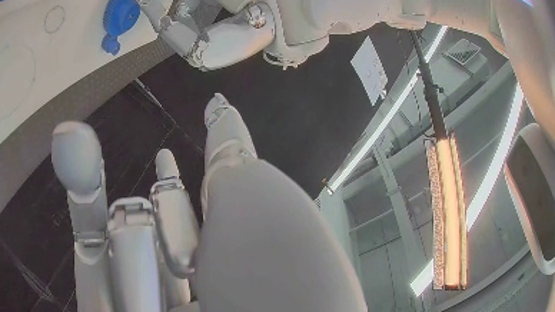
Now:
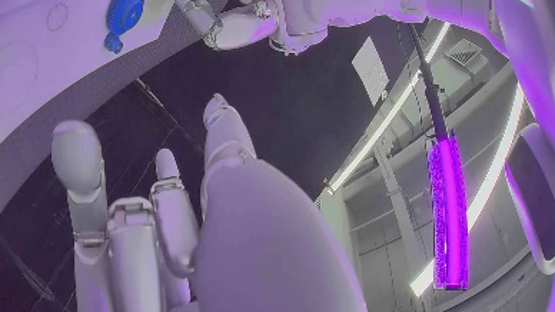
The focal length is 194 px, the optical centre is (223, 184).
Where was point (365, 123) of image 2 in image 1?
[364, 123]
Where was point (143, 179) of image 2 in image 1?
[143, 179]
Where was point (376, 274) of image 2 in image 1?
[376, 273]
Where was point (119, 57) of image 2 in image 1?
[117, 59]
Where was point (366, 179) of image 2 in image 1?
[366, 179]
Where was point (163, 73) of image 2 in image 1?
[162, 74]
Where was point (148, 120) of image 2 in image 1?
[147, 121]
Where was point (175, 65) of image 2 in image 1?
[174, 65]
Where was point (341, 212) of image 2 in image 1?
[340, 212]
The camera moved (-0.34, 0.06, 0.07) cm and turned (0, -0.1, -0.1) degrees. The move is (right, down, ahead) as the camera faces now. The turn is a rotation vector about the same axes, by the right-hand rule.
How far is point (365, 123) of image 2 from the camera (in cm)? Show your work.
Match in image 1: (364, 123)
Lens distortion: too large to triangulate
Depth by eye ≈ 100.6 cm
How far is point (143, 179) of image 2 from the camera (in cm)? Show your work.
Match in image 1: (143, 179)
Lens distortion: small
Without the rotation = (143, 179) rotated by (0, 0.1, 0.1) degrees = (143, 179)
Parallax in x = 143 - 143 = 0 px, too small to triangulate
Depth by eye ≈ 78.9 cm
